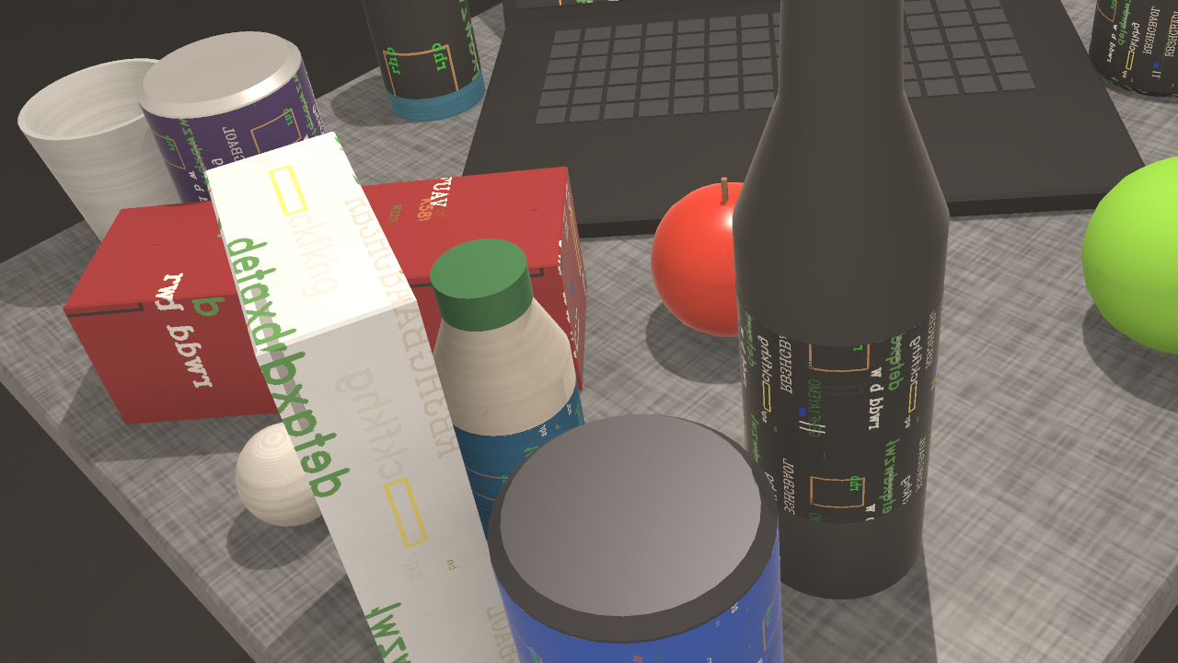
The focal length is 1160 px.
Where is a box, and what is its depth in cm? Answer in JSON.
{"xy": [361, 401], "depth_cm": 27.8}
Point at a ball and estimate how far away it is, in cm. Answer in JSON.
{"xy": [274, 480], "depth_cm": 42.6}
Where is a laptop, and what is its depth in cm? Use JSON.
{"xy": [714, 90], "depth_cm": 64.0}
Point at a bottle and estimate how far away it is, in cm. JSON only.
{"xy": [499, 364], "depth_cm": 35.9}
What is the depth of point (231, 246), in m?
0.293
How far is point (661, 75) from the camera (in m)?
0.661
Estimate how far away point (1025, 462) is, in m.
0.429
